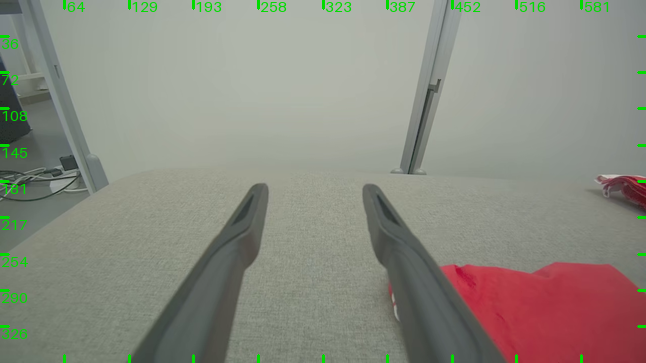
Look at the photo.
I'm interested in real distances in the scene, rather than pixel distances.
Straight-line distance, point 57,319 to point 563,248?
20.2 in

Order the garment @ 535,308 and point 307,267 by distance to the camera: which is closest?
the garment @ 535,308

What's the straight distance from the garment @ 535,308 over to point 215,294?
9.3 in

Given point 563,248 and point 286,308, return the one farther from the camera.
point 563,248

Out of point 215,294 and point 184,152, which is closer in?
point 215,294

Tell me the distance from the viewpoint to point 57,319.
7.5 in

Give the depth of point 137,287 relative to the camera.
8.7 in

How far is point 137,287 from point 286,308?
5.6 in

